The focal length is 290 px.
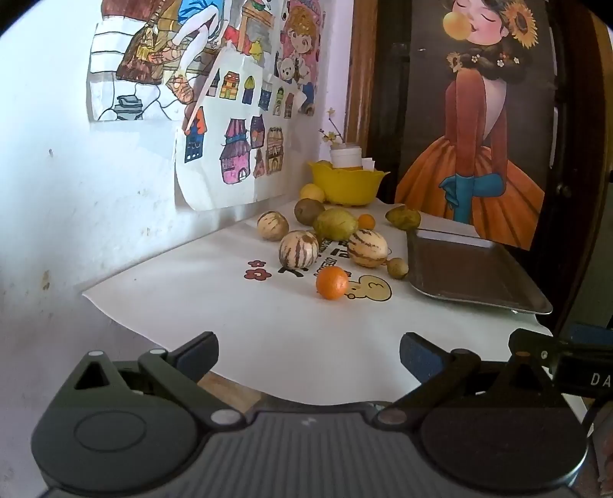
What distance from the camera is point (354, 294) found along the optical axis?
30.7 centimetres

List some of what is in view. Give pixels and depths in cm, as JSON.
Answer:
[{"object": "empty metal tray", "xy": [467, 268], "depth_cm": 41.0}, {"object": "small brown fruit", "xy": [397, 267], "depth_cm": 34.2}, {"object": "orange", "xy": [331, 282], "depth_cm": 27.7}, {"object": "white table sheet", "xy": [230, 307], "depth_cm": 25.8}, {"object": "yellow bowl", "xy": [347, 185], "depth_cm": 66.8}]

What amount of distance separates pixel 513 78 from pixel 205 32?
104.1 cm

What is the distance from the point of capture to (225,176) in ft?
1.41

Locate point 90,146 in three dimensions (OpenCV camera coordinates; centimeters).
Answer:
(-21.9, -12.0, 20.4)

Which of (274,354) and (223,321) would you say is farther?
(223,321)

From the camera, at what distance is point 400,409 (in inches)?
2.47

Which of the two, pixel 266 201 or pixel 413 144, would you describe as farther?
pixel 413 144

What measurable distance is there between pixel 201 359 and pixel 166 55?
1.150ft

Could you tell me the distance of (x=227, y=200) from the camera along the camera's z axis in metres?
0.44

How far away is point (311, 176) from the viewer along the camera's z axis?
798mm

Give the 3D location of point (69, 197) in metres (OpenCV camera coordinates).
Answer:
(-0.234, -0.066, 0.198)

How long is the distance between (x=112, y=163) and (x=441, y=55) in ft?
3.55

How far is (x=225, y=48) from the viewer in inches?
12.13

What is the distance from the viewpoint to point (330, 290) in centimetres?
27.8

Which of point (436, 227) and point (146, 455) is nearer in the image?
point (146, 455)

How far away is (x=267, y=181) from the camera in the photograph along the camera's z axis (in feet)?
1.84

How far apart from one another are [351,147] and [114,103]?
57.2 cm
